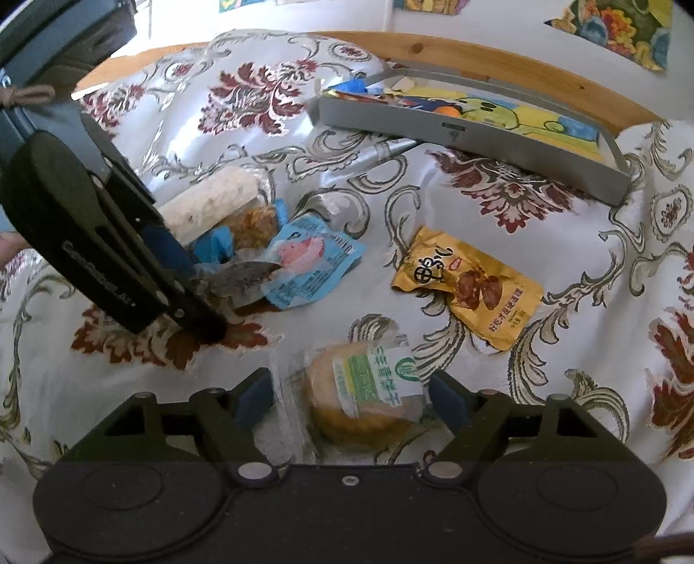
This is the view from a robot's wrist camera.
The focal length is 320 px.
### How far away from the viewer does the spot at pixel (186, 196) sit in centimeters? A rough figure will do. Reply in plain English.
I'd estimate 24 centimetres.

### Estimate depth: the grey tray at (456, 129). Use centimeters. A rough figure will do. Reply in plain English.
About 27 centimetres.

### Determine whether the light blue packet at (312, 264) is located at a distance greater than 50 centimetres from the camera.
No

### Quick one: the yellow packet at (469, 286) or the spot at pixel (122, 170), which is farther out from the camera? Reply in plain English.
The yellow packet at (469, 286).

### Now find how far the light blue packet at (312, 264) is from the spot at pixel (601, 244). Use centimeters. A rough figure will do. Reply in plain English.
About 22 centimetres.

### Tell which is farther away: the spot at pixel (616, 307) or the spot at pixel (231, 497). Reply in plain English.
The spot at pixel (616, 307), it's more distant.

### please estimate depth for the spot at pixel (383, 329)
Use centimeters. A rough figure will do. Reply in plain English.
About 18 centimetres.

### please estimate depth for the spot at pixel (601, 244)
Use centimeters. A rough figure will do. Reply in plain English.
19 centimetres from the camera.

